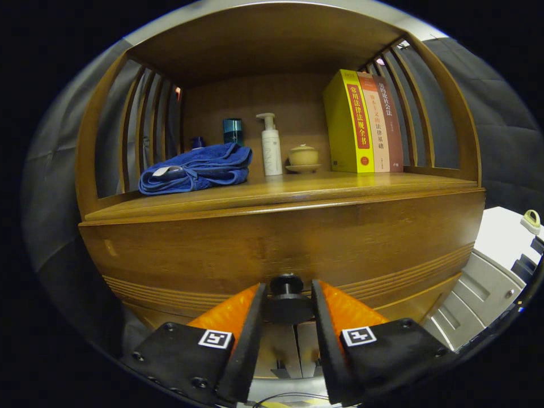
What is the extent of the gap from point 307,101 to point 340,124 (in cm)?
16.8

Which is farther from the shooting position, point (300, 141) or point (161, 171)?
point (300, 141)

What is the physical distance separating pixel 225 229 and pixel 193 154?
0.246m

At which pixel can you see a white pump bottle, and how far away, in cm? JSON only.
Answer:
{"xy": [271, 145], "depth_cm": 48.9}

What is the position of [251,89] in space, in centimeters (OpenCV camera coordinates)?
(-7.2, -40.8, 47.3)

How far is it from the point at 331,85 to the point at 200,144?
0.410 m

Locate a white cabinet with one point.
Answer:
[487,280]

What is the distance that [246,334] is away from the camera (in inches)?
2.80

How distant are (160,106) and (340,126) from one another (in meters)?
0.479

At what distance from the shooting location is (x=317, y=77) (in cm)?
45.1

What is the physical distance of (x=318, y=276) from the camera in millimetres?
146

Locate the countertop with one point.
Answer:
(317, 190)

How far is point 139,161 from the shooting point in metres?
0.313

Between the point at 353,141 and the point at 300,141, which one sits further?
the point at 300,141

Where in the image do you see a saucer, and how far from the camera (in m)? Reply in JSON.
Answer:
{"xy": [303, 169], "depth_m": 0.469}

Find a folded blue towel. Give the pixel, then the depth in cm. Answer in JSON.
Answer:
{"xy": [195, 168], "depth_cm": 28.1}

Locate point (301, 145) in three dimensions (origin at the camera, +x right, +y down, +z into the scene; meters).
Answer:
(0.077, -0.178, 0.469)

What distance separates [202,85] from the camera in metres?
0.464

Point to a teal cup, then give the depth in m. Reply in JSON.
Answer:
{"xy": [232, 131], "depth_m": 0.469}

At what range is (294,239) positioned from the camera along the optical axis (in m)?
0.143

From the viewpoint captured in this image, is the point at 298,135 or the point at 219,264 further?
the point at 298,135

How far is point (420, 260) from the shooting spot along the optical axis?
0.142m

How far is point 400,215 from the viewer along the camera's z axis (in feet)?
0.441
